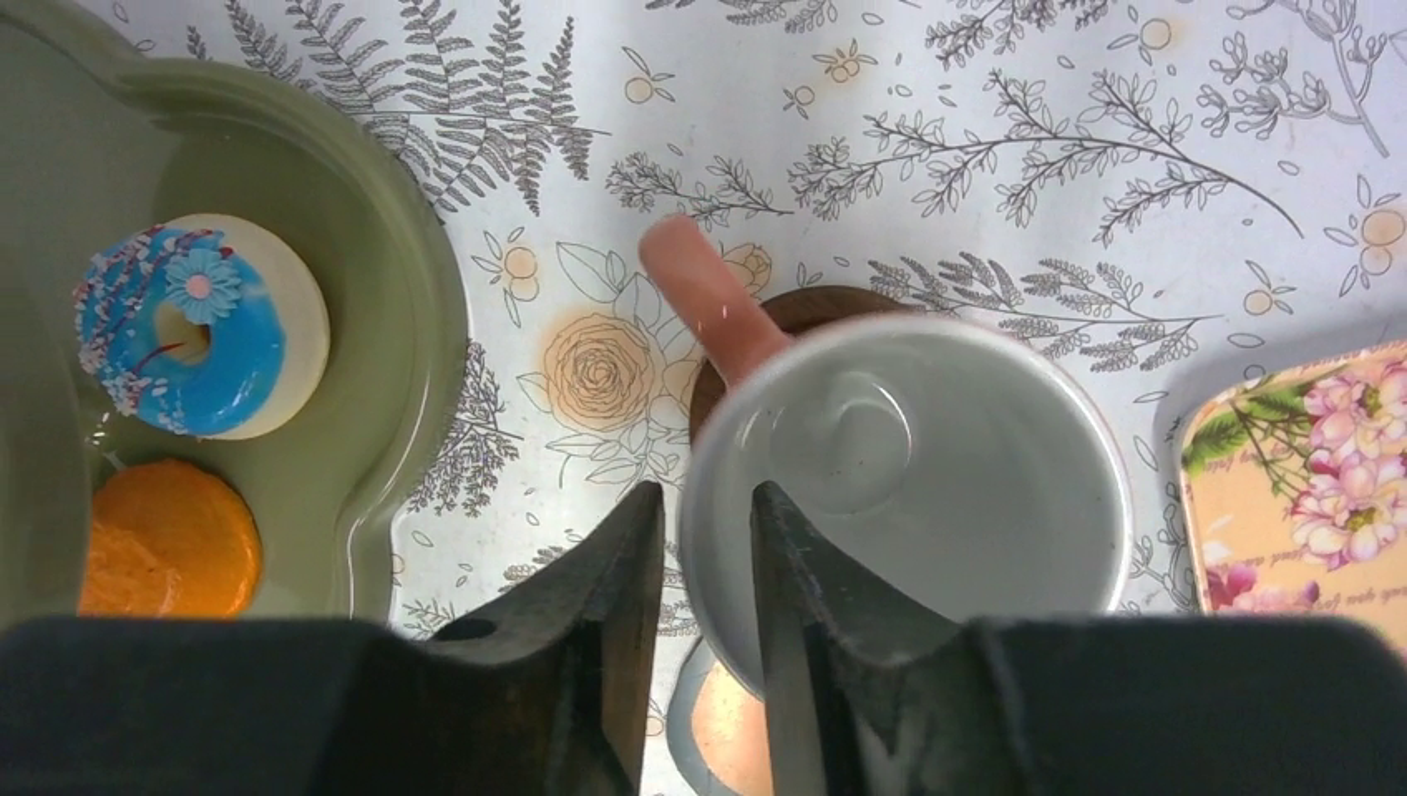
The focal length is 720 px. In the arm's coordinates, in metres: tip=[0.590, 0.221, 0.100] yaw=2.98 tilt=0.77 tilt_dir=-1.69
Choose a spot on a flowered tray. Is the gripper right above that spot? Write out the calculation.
Flowered tray: pixel (1296, 440)
Spot straight below the gripper: (706, 494)
Gap right in the image ≈ 0.184 m
Gap up in the image ≈ -0.002 m
Image right, in the arm's axes = (cos(yaw), sin(yaw)) = (cos(2.98), sin(2.98)) = (-0.987, 0.161)
Image up, in the arm's axes = (-sin(yaw), cos(yaw)) = (-0.161, -0.987)
Move = gap right × image right + gap up × image up = 0.184 × (-0.987, 0.161) + (-0.002) × (-0.161, -0.987) = (-0.181, 0.032) m
New position = tip + move = (0.590, 0.221) + (-0.181, 0.032) = (0.409, 0.253) m
Distance to move = √((-0.181)² + 0.032²) = 0.184 m
Lined up (within 0.02 m)? 0.184 ≥ 0.02, so no
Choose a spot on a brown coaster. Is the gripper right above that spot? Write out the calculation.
Brown coaster: pixel (808, 307)
Spot straight below the gripper: (706, 494)
Gap right in the image ≈ 0.028 m
Gap up in the image ≈ 0.041 m
Image right, in the arm's axes = (cos(yaw), sin(yaw)) = (cos(2.98), sin(2.98)) = (-0.987, 0.161)
Image up, in the arm's axes = (-sin(yaw), cos(yaw)) = (-0.161, -0.987)
Move = gap right × image right + gap up × image up = 0.028 × (-0.987, 0.161) + 0.041 × (-0.161, -0.987) = (-0.034, -0.036) m
New position = tip + move = (0.590, 0.221) + (-0.034, -0.036) = (0.556, 0.185) m
Distance to move = √((-0.034)² + (-0.036)²) = 0.050 m
Lined up (within 0.02 m)? 0.050 ≥ 0.02, so no
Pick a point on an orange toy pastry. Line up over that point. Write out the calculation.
Orange toy pastry: pixel (173, 546)
Spot straight below the gripper: (706, 494)
Gap right in the image ≈ -0.175 m
Gap up in the image ≈ -0.033 m
Image right, in the arm's axes = (cos(yaw), sin(yaw)) = (cos(2.98), sin(2.98)) = (-0.987, 0.161)
Image up, in the arm's axes = (-sin(yaw), cos(yaw)) = (-0.161, -0.987)
Move = gap right × image right + gap up × image up = -0.175 × (-0.987, 0.161) + (-0.033) × (-0.161, -0.987) = (0.178, 0.004) m
New position = tip + move = (0.590, 0.221) + (0.178, 0.004) = (0.768, 0.225) m
Distance to move = √(0.178² + 0.004²) = 0.178 m
Lined up before the move (within 0.02 m)? 0.178 ≥ 0.02, so no
